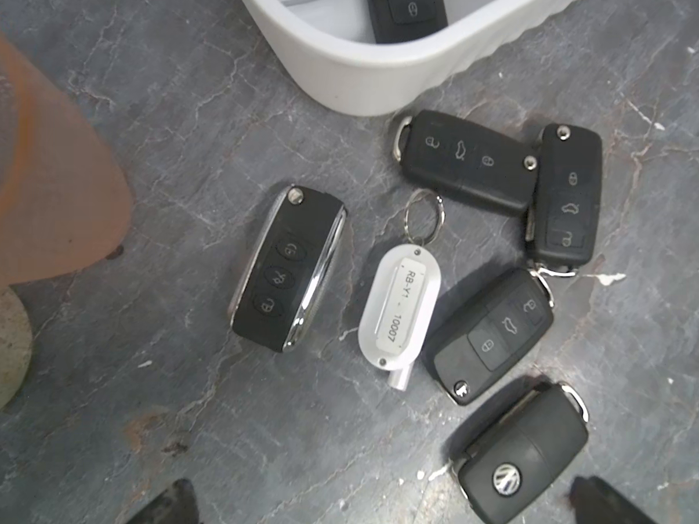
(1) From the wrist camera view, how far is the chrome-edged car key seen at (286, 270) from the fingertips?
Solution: 9.3 cm
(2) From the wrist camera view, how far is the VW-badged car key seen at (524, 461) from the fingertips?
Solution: 10.2 cm
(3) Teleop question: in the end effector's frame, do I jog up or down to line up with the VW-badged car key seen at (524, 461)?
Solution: down
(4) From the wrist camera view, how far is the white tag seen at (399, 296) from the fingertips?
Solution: 9.0 cm
